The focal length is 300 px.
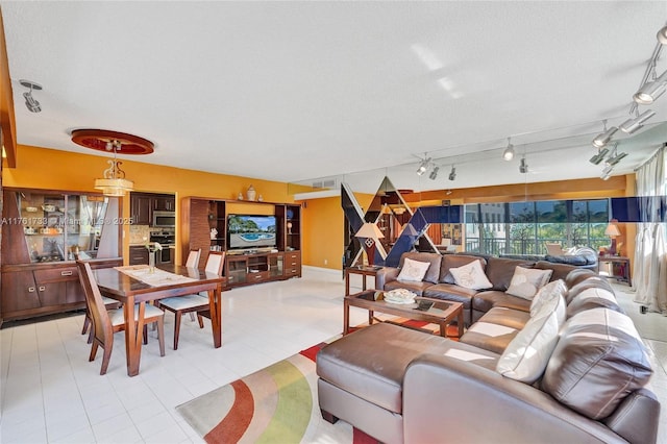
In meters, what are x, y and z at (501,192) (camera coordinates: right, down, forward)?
(2.63, -0.46, 4.62)

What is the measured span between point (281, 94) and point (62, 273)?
4.08 m

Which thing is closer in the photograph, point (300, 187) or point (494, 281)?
point (494, 281)

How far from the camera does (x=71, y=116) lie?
3.08 m

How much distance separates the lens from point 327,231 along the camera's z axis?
8414mm

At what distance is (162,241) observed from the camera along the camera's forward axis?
5574 millimetres

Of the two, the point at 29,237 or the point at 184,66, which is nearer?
the point at 184,66

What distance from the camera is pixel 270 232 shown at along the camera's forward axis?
7.02m

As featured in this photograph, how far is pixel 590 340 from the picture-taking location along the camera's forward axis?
1.24 m

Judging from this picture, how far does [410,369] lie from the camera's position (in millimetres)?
1517

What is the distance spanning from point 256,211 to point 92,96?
4548 mm

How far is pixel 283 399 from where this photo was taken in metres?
2.21

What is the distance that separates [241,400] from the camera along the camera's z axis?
2.20m

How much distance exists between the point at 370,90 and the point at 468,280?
113 inches

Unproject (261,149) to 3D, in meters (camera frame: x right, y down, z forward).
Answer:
(-1.08, -1.08, 4.42)

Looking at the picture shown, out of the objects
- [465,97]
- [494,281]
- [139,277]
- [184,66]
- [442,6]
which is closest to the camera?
[442,6]

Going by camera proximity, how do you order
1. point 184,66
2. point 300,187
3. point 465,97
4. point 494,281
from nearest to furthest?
1. point 184,66
2. point 465,97
3. point 494,281
4. point 300,187

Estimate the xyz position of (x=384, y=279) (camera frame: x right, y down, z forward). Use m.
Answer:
(0.77, 0.88, 4.49)

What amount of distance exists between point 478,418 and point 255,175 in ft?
20.1

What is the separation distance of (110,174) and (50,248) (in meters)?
1.31

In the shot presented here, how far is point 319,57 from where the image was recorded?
80.0 inches

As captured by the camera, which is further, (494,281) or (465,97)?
(494,281)

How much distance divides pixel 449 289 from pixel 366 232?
5.50 ft
